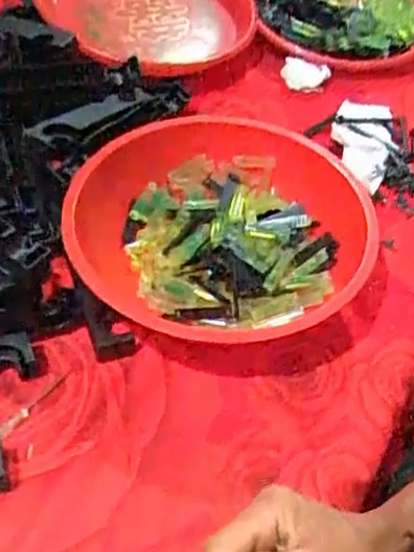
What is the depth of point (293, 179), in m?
0.536
